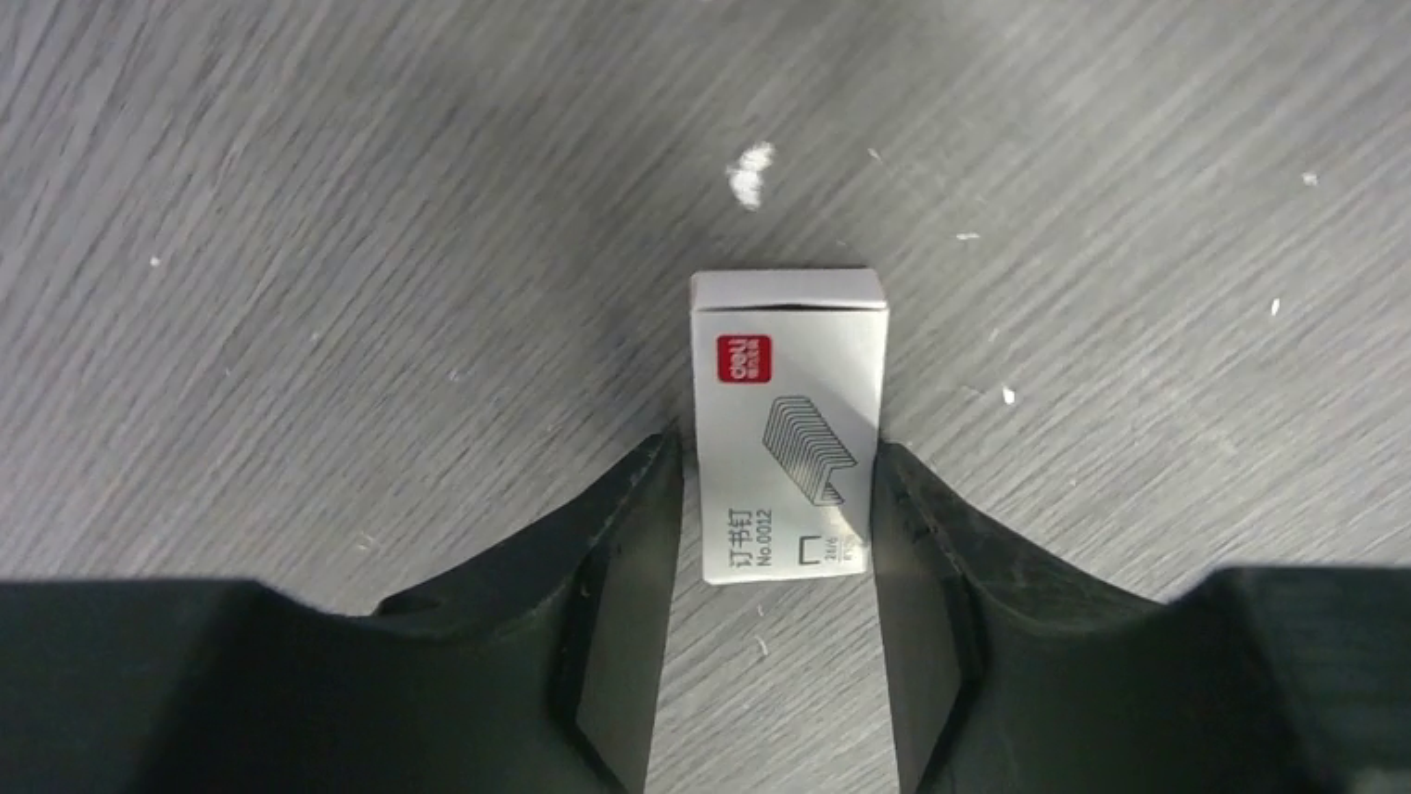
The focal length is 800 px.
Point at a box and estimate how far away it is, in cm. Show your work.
Pixel: (788, 325)
Endpoints: (696, 428), (878, 424)
Size in the image = √((878 - 696)² + (428 - 424)²) = 182 px
Physical size ≈ 2.9 cm
Depth = focal length × physical size / size in the image = 800 × 2.9 / 182 = 12.7 cm
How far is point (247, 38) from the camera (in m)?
0.113
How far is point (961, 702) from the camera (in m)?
0.066
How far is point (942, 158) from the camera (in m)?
0.127
